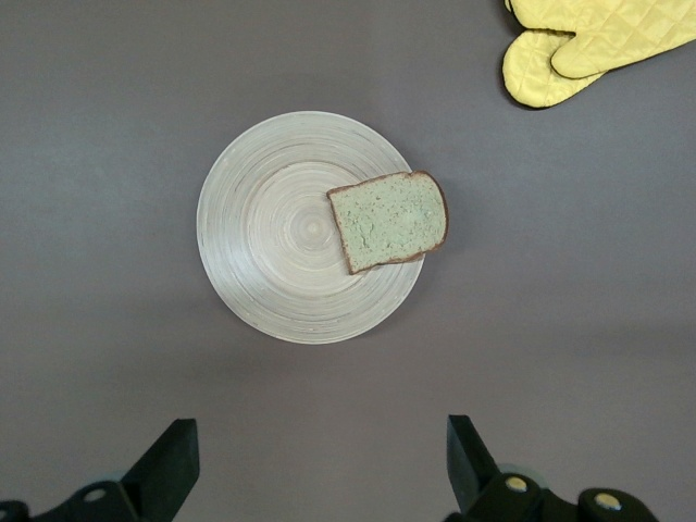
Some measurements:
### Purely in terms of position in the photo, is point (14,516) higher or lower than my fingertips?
lower

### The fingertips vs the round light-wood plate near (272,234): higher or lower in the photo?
lower

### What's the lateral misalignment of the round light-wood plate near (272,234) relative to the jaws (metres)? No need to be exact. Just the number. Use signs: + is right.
-0.10

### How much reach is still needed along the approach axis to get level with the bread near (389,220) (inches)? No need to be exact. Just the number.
15

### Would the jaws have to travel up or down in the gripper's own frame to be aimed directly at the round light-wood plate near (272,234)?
up

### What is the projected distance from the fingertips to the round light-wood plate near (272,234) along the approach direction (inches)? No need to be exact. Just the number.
17

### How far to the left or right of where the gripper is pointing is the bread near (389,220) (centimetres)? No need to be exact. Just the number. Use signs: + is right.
6

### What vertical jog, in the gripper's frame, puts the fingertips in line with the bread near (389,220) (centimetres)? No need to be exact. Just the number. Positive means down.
-9

